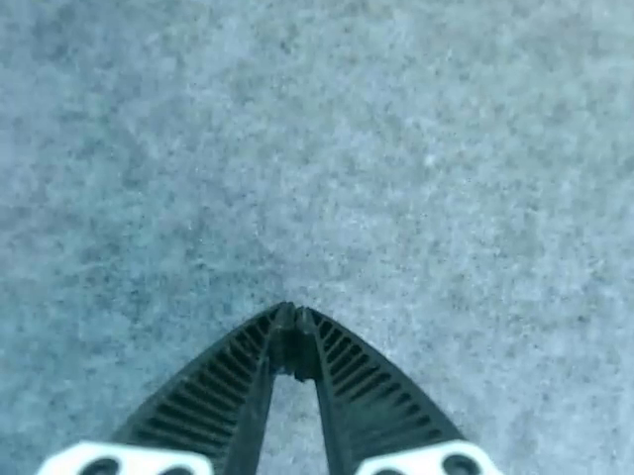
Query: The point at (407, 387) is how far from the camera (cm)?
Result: About 9.4 centimetres.
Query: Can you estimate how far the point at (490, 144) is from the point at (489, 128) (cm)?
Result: About 0.6 centimetres.
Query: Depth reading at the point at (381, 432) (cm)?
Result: About 8.4 centimetres.
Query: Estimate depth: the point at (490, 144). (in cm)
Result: About 14.7 centimetres.
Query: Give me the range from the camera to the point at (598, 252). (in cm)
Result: About 14.4 centimetres.
